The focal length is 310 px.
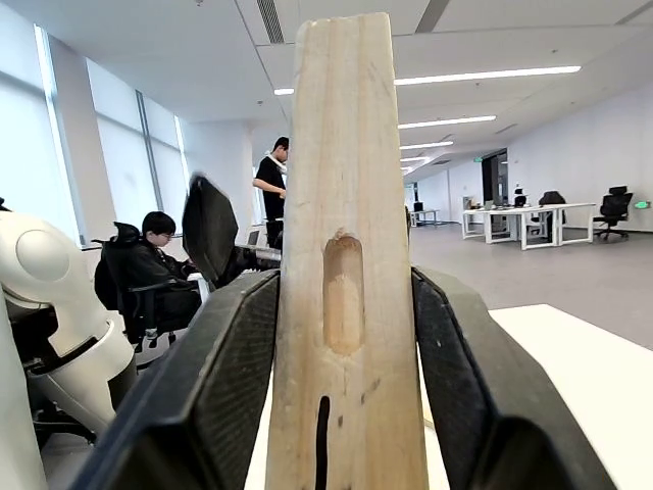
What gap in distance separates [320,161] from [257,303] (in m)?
0.055

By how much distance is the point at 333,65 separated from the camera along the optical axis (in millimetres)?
117

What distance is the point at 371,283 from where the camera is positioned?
3.53 inches

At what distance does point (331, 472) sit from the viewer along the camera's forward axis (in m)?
0.077

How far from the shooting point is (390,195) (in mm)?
99

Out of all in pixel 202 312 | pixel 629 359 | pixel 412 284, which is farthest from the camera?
pixel 629 359

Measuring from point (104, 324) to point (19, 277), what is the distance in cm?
7.0

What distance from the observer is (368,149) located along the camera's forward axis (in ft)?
0.346

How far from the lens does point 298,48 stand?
12.1 centimetres

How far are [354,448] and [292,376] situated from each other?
0.024 m

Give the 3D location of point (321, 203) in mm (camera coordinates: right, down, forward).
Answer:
(-5, -18, 100)

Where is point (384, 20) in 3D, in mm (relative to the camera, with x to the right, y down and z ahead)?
(18, -93, 121)

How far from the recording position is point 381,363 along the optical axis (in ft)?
0.271

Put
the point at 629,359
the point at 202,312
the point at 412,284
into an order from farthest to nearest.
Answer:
the point at 629,359 → the point at 412,284 → the point at 202,312

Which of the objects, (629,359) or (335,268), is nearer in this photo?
(335,268)

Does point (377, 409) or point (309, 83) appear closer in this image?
point (377, 409)

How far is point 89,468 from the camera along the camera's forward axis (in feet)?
0.144

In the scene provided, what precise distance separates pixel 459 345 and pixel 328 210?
0.057 metres

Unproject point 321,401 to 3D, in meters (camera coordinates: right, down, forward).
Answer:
(-0.004, 0.037, 0.081)

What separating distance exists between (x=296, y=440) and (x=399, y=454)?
0.086 ft

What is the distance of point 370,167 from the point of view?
0.338 feet
